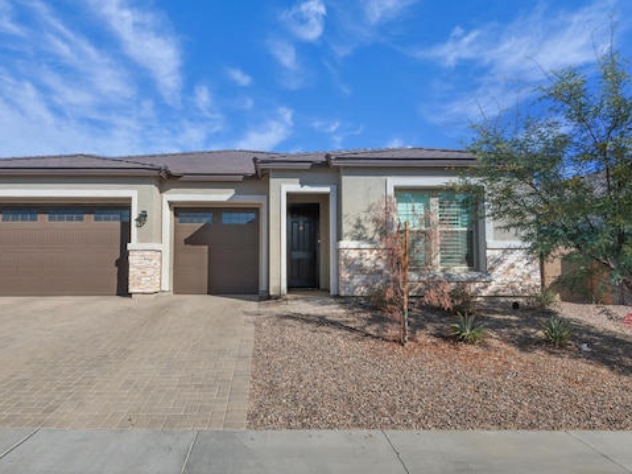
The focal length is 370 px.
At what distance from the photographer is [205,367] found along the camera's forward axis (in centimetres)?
493

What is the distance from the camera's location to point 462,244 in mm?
10673

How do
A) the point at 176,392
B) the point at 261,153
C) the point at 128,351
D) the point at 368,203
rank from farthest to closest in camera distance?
the point at 261,153
the point at 368,203
the point at 128,351
the point at 176,392

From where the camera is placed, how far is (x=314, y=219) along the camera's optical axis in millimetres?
12138

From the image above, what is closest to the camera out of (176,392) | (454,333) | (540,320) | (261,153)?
(176,392)

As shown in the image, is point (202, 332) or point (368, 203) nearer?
point (202, 332)

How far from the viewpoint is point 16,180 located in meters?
9.80

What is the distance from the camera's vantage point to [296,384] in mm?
4452

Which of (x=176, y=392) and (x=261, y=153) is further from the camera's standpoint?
(x=261, y=153)

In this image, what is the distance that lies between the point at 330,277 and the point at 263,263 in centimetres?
214

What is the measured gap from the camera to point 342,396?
4.19 metres

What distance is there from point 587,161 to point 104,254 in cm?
1155

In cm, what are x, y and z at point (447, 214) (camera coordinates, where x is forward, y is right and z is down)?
(1052, 355, -61)

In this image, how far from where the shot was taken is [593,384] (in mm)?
5023

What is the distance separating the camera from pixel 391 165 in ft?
33.1

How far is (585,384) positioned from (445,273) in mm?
5058

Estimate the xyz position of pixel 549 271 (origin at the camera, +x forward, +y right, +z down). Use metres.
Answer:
(11.08, 6.46, 0.96)

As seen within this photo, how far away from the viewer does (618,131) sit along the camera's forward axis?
6.08 meters

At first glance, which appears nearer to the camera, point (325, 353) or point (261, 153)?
point (325, 353)

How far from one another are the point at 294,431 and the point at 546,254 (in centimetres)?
533

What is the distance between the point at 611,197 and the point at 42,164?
13.1 metres

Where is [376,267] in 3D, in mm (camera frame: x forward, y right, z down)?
(9817, 1531, 795)

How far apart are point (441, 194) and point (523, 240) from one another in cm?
273
